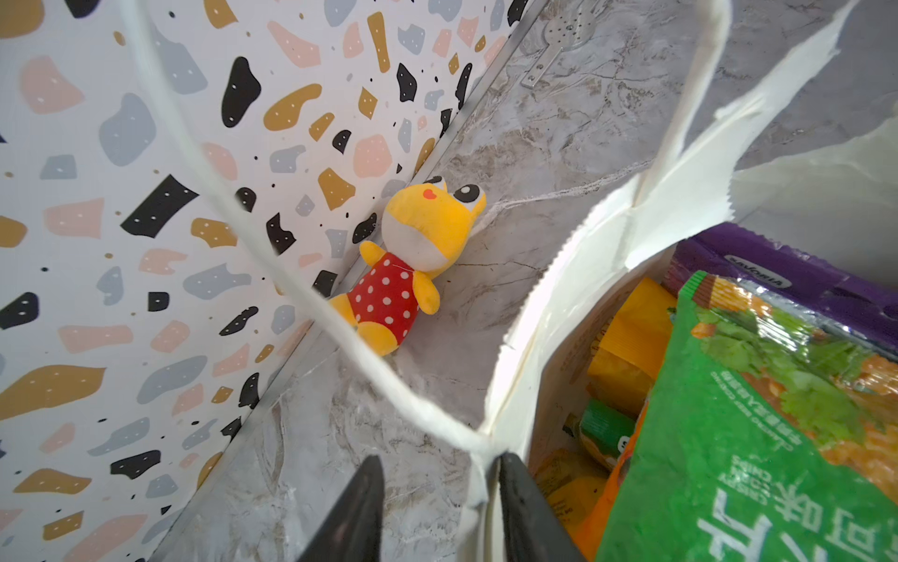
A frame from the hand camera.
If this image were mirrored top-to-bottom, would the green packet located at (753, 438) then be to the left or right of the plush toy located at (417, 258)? Right
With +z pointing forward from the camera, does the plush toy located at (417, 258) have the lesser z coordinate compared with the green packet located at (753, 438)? No
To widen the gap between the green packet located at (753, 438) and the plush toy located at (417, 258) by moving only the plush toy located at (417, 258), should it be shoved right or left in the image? Left
